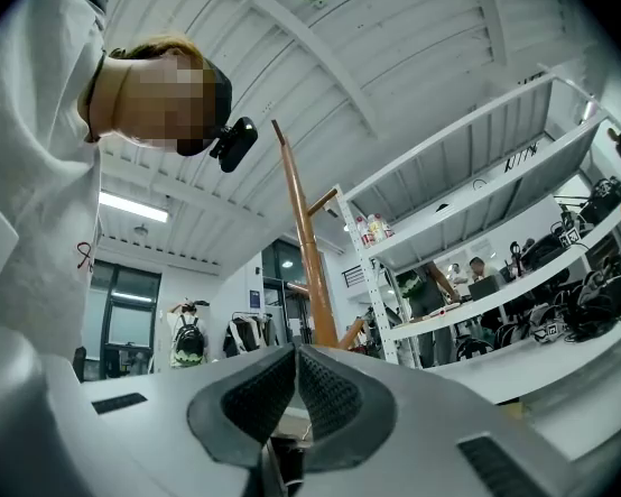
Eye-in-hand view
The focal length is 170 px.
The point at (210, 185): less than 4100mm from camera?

Yes.

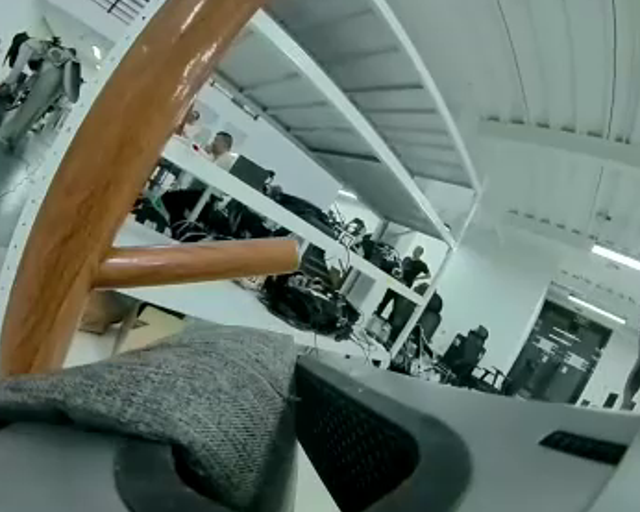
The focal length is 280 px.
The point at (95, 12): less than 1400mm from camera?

No.

